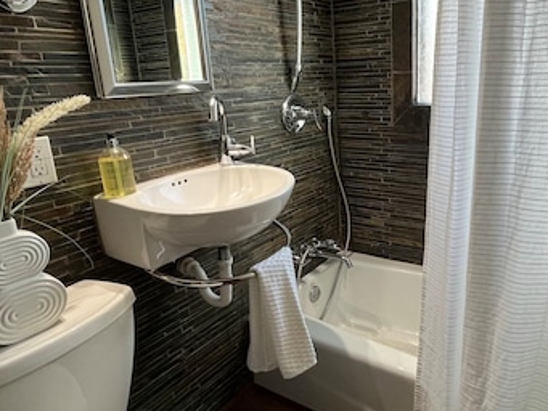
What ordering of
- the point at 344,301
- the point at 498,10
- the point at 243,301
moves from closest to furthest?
the point at 498,10, the point at 243,301, the point at 344,301

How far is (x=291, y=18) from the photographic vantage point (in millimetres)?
1736

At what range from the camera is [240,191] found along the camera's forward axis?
1432 millimetres

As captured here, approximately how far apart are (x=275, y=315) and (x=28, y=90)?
0.94m

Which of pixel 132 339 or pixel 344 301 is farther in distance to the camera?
pixel 344 301

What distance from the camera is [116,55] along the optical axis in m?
1.21

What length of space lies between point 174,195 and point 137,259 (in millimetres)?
261

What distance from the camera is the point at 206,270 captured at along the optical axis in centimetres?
158

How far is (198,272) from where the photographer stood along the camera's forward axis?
1338 millimetres

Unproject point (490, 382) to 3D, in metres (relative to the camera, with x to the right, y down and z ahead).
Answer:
(0.57, 0.46, 0.97)

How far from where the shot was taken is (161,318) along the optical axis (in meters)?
1.43

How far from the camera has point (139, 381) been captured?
1410mm

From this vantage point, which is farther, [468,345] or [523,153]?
[468,345]

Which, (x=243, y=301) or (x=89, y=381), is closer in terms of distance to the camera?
(x=89, y=381)

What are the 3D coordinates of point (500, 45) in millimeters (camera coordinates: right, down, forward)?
(521, -368, 801)

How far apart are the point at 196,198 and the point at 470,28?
3.21 ft

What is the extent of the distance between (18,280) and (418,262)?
1.67 metres

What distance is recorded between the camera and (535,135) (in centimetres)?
80

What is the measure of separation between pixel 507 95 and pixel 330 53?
4.24 ft

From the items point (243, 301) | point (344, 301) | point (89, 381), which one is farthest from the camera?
point (344, 301)

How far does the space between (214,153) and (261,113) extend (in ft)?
0.97

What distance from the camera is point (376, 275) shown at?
6.72ft

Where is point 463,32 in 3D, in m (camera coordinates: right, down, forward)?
(0.48, -0.43, 0.89)
